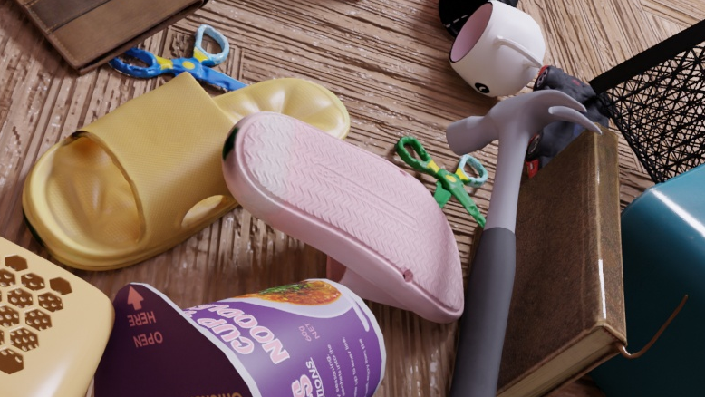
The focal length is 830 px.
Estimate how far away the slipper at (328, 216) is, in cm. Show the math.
Edge pixels: (226, 137), (464, 295)
Physical size parallel to the image plane: about 19.6 cm
Apparent size = sqrt((464 - 226)^2 + (295 - 137)^2) = 286 px
Distance from the camera = focal length * physical size / apparent size = 830 * 19.6 / 286 = 56.9 cm
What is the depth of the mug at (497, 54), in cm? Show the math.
Edge pixels: (530, 15), (472, 87)
Physical size parallel to the image plane: about 9.1 cm
Apparent size = sqrt((530 - 472)^2 + (87 - 15)^2) = 92 px
Distance from the camera = focal length * physical size / apparent size = 830 * 9.1 / 92 = 82.1 cm
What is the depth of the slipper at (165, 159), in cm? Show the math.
Edge pixels: (48, 254), (330, 91)
Physical size parallel to the image plane: about 22.7 cm
Apparent size = sqrt((330 - 48)^2 + (254 - 91)^2) = 326 px
Distance from the camera = focal length * physical size / apparent size = 830 * 22.7 / 326 = 57.8 cm
